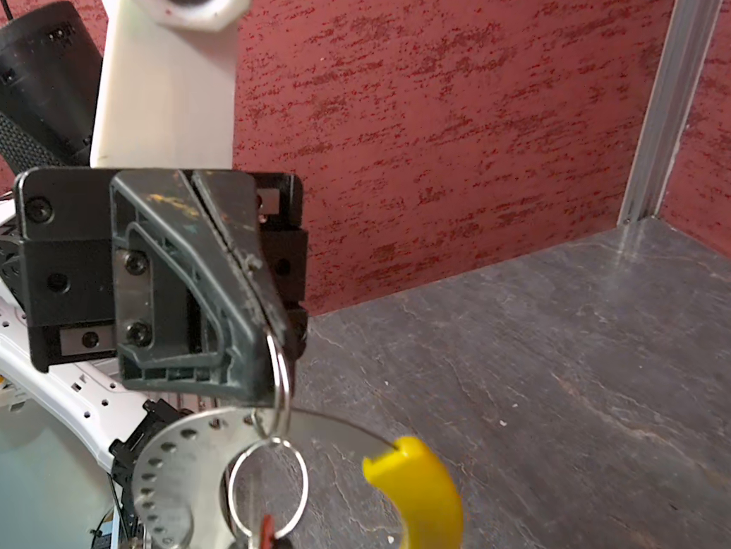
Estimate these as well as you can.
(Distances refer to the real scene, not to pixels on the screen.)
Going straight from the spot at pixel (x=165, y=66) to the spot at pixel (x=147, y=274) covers 2.4 inches.
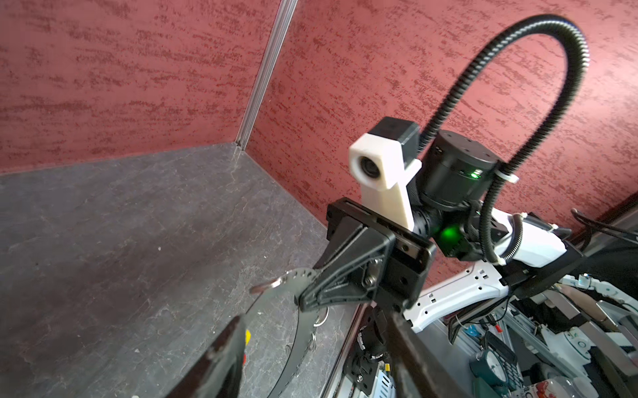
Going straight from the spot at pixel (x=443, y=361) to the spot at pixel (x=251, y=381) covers 21.7 inches.
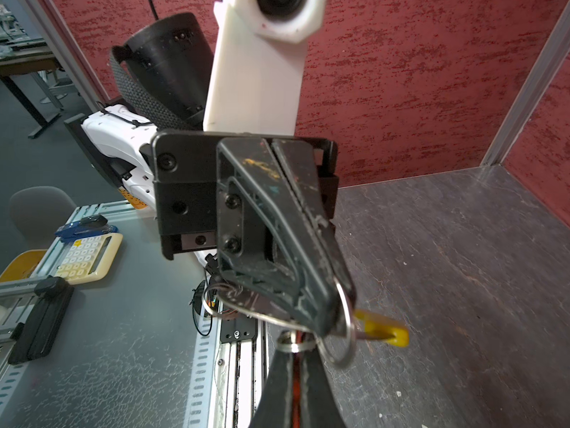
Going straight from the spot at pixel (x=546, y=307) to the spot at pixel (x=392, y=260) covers 10.7 inches.
